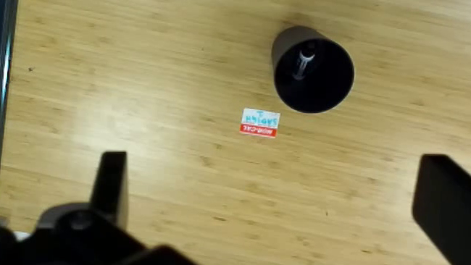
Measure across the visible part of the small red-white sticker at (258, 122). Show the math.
True size ~ 5.3 cm
Edge pixels: (241, 120), (278, 126)
Size in pixels = sqrt((278 - 241)**2 + (126 - 120)**2) = 37 px
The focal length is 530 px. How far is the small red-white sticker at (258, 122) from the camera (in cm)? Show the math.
Distance from the camera = focal length * true size / size in pixels = 530 * 5.3 / 37 = 75.9 cm
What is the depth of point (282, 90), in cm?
65.9
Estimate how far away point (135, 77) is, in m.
0.750
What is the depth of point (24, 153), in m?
0.804
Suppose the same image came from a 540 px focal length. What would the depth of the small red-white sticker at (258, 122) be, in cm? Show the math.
Distance from the camera = focal length * true size / size in pixels = 540 * 5.3 / 37 = 77.4 cm
